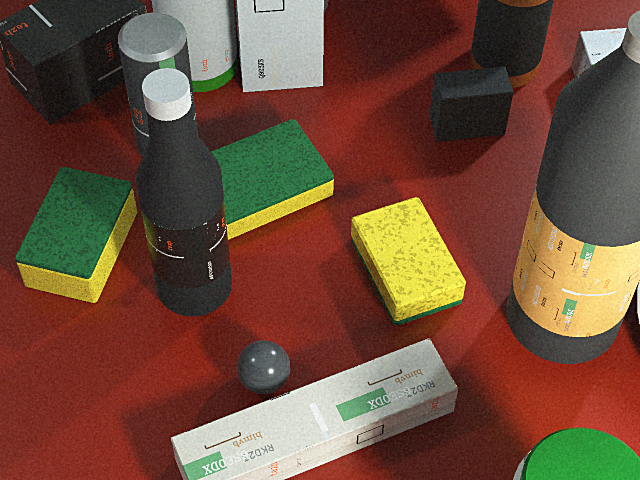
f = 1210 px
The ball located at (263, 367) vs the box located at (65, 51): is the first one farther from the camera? Nope
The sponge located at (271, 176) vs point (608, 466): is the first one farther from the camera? Yep
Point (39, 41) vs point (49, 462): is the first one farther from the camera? Yep
